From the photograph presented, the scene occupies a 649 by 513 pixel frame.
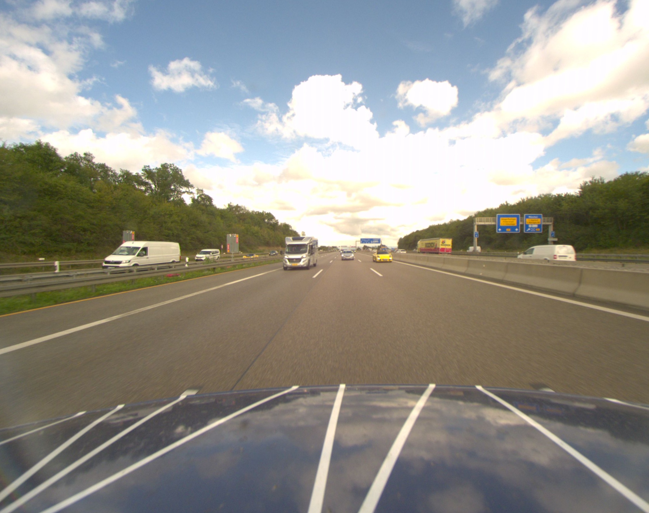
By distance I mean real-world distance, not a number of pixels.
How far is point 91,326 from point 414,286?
1023 centimetres

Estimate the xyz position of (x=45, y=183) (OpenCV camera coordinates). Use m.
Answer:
(-28.64, -7.60, 29.51)

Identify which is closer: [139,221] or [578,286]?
[578,286]

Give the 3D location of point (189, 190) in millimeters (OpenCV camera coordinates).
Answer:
(-35884, -17717, 74030)

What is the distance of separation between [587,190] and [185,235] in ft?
277

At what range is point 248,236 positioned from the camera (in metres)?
77.6

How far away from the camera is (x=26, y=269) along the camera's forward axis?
2213 cm

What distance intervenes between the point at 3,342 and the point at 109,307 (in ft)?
10.9

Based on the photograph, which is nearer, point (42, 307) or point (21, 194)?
point (42, 307)

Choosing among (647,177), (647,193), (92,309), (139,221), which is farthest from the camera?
(647,177)

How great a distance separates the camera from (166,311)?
8057 millimetres

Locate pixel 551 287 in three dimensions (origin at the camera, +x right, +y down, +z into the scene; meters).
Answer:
(7.36, 0.99, 8.04)

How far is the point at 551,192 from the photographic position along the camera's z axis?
6988 centimetres

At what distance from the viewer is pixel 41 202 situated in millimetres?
26261

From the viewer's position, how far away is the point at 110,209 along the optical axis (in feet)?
115

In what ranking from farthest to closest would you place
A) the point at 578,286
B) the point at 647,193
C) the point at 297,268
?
the point at 647,193
the point at 297,268
the point at 578,286

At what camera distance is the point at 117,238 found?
32.6 metres

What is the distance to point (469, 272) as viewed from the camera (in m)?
13.6

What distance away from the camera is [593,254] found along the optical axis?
16.0m

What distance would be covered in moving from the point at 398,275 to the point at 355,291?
251 inches

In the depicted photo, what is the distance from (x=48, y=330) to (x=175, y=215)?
143 feet

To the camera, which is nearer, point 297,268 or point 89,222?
point 297,268

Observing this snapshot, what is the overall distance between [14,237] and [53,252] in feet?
9.17
